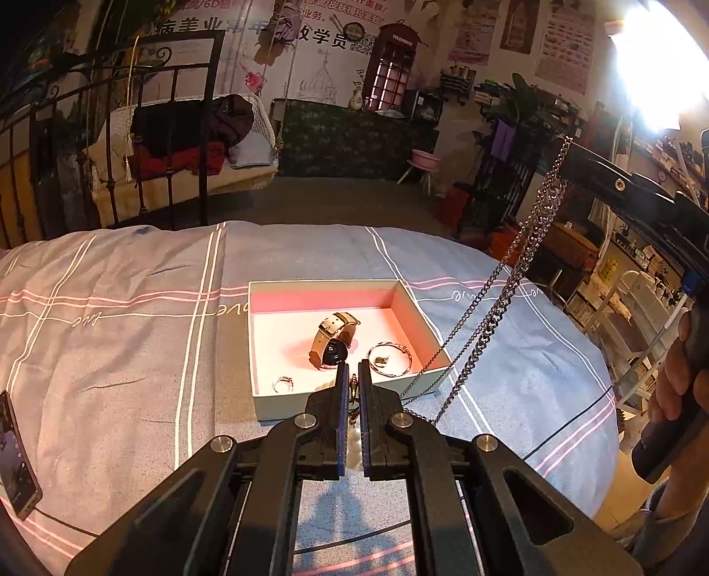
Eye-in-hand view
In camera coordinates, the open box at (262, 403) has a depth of 0.205 m.
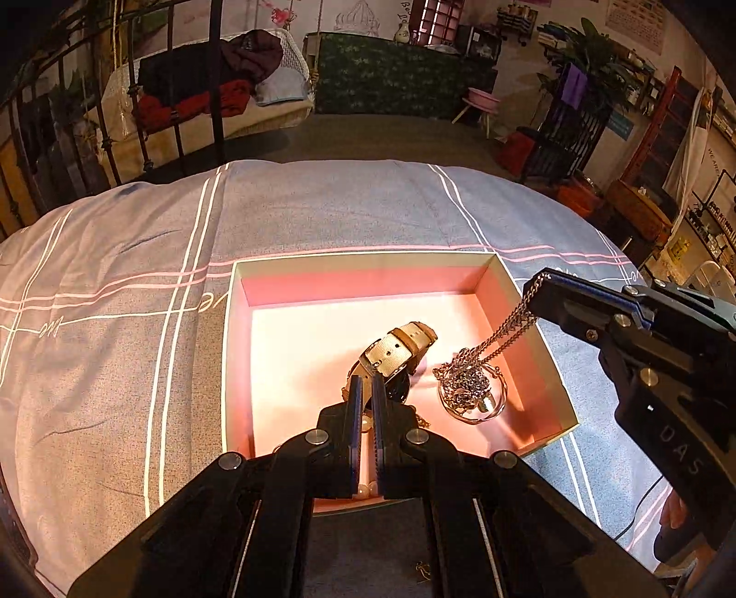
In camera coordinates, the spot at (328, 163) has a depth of 0.359 m.
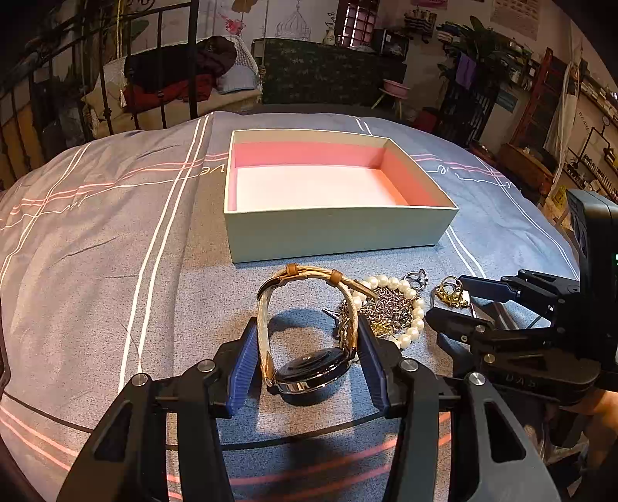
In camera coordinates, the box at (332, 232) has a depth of 0.172 m.
